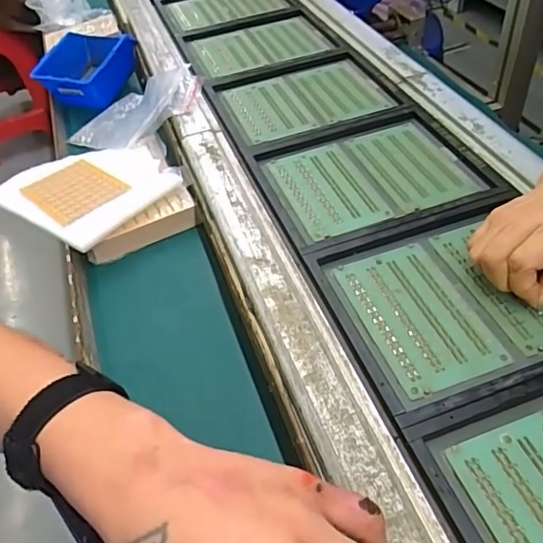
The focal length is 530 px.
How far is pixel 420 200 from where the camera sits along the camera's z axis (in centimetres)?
51.9

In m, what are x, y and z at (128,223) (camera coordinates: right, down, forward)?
(-0.153, -0.051, 0.570)

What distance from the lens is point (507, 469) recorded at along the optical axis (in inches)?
13.15

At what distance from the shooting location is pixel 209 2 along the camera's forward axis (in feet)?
3.07

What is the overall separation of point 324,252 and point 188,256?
17.7cm

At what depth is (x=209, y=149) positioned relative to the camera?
598 mm

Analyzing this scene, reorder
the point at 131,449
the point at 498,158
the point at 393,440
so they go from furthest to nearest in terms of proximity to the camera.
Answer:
1. the point at 498,158
2. the point at 393,440
3. the point at 131,449

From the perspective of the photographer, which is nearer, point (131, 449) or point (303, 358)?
point (131, 449)

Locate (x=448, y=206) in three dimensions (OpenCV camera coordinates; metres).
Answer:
(0.168, -0.062, 0.505)

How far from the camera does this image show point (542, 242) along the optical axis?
1.289 feet

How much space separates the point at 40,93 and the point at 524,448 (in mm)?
1997

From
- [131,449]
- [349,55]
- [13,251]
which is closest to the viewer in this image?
[131,449]

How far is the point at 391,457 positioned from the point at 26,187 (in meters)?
0.52

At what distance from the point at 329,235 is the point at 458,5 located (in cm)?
231.7

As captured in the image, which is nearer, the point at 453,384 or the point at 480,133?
the point at 453,384

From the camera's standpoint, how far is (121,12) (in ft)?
2.94

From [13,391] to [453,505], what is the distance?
0.27m

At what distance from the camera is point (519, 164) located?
0.53 meters

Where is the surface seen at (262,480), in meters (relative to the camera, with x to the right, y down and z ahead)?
(-0.004, 0.094, 0.240)

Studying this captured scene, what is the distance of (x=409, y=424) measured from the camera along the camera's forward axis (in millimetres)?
355

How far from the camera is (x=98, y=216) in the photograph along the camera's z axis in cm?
56.7

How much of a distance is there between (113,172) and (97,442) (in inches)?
17.36

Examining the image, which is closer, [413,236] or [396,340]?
[396,340]
